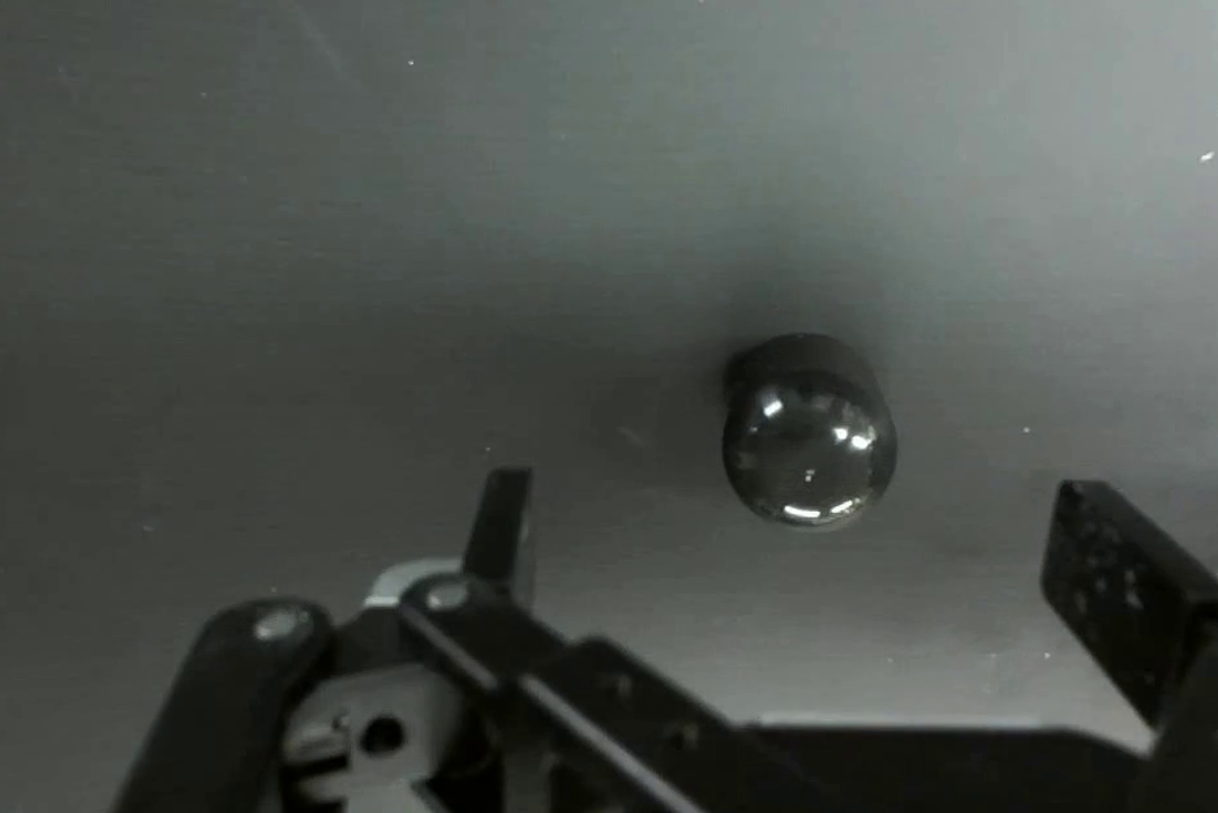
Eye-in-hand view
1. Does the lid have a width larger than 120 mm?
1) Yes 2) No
2
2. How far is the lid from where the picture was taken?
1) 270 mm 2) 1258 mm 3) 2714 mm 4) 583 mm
1
